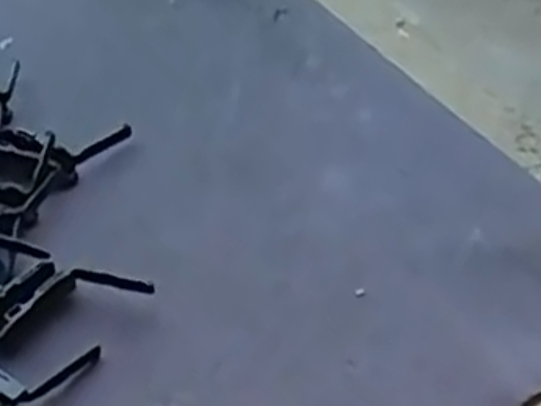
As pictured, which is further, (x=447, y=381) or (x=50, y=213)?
(x=50, y=213)

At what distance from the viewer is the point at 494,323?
1.315ft

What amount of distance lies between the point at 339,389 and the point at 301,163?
144mm

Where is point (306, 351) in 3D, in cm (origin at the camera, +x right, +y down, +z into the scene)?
(1.4, 6.0, 39.2)

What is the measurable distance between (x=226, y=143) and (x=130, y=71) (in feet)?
0.309

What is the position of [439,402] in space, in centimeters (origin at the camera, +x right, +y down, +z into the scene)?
(6.5, 7.7, 37.4)

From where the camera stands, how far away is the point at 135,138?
509 mm

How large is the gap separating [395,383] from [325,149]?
151 mm

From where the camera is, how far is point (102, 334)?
0.406m

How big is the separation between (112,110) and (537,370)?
0.871ft

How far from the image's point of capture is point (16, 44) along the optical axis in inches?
23.14

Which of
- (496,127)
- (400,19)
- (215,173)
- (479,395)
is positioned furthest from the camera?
(400,19)

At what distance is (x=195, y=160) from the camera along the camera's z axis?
1.642ft

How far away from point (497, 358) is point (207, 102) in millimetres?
224

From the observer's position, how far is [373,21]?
1580mm

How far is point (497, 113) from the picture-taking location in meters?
1.425

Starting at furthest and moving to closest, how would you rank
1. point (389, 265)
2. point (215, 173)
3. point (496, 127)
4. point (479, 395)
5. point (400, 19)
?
point (400, 19) → point (496, 127) → point (215, 173) → point (389, 265) → point (479, 395)

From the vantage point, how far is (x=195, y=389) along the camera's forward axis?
1.250 feet

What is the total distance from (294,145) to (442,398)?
6.73 inches

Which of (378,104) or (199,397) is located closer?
(199,397)

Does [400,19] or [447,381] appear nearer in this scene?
[447,381]

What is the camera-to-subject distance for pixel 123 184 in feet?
1.594

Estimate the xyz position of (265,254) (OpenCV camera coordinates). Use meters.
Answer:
(-0.002, 0.023, 0.440)
